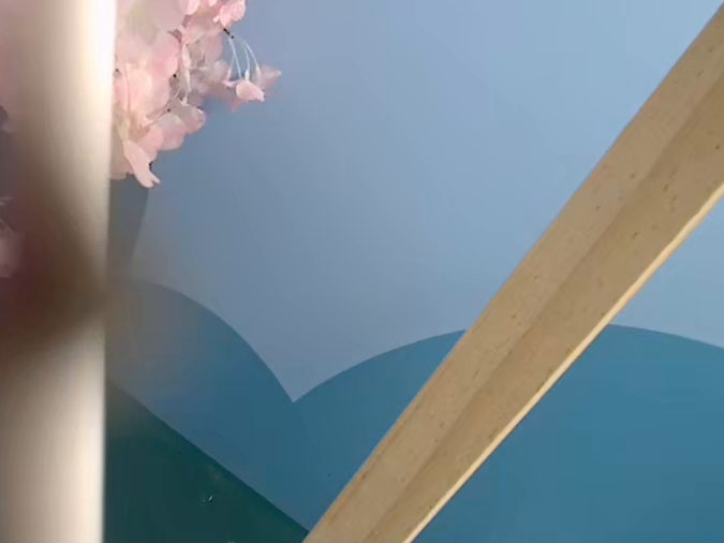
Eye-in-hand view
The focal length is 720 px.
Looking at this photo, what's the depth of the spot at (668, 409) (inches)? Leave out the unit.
26.4
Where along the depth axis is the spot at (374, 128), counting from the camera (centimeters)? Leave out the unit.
62.0
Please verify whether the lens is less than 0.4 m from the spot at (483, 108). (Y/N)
N
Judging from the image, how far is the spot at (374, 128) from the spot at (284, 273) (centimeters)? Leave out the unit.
13.6
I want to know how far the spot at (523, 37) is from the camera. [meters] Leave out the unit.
0.596
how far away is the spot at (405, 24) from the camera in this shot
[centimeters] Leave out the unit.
59.6
